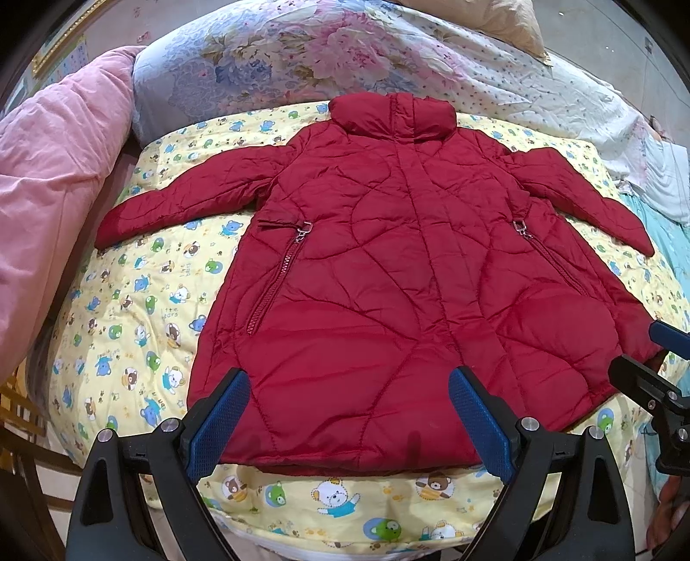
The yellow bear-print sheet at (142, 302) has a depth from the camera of 32.3 centimeters.
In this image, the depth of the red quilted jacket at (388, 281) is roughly 31.4 centimeters.
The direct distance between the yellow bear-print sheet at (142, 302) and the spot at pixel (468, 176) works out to 60.4 centimeters.
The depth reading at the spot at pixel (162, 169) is 54.1 centimeters.
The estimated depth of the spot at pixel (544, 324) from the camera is 23.9 centimeters.
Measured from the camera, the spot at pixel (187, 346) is 28.9 centimeters away.
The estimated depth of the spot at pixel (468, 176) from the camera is 43.8 centimeters.
